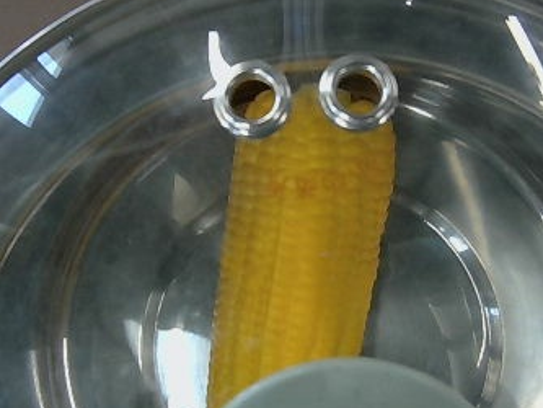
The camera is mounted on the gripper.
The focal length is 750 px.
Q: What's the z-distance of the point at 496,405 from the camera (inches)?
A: 11.0 in
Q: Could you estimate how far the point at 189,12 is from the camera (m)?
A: 0.187 m
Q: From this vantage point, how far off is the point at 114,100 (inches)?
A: 7.5 in
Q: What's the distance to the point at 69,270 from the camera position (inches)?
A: 9.2 in
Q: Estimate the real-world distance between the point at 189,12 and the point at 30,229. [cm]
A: 7.1 cm
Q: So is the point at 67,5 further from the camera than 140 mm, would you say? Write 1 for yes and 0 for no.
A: 1
